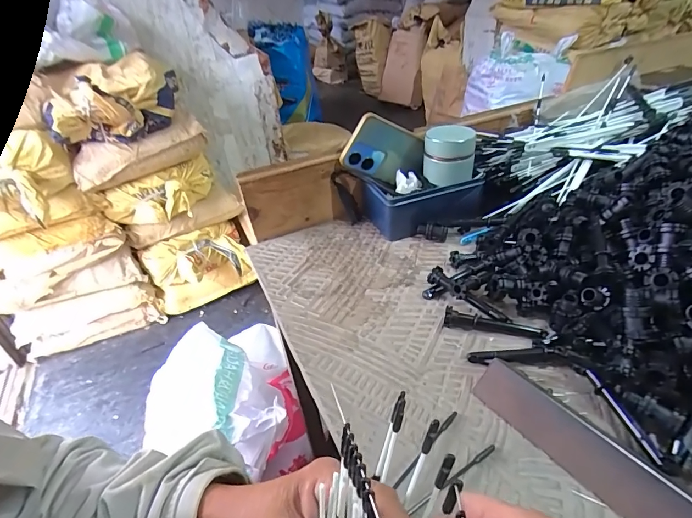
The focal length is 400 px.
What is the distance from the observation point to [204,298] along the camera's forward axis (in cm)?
174.1

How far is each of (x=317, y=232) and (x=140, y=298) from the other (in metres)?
1.345

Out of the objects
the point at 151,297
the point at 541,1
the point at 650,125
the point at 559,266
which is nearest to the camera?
the point at 559,266

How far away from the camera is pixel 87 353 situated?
159.8cm

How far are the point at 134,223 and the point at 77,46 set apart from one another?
0.630 metres

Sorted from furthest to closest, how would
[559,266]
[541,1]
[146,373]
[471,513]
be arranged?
[541,1] → [146,373] → [559,266] → [471,513]

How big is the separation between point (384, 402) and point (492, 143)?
1.342 ft

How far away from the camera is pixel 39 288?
4.716 feet

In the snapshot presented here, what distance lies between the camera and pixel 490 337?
390mm

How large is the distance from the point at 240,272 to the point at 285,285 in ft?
4.230

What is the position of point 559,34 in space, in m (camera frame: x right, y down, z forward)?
(1.127, -1.184, 2.129)

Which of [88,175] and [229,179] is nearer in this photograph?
[88,175]

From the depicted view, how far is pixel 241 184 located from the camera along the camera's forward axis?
51.4 centimetres

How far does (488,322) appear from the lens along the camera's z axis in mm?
394

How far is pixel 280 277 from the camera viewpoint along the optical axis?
0.494m

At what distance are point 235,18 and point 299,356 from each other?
8.696 feet

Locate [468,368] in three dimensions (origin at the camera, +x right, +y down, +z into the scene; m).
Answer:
(0.110, 0.098, 0.362)

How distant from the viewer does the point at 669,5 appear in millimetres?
1899

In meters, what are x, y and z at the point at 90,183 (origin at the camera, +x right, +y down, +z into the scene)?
(-0.865, -0.256, 1.368)

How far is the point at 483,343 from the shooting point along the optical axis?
0.386 meters

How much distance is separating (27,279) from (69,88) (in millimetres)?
674

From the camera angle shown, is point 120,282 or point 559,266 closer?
point 559,266

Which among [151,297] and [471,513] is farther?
[151,297]
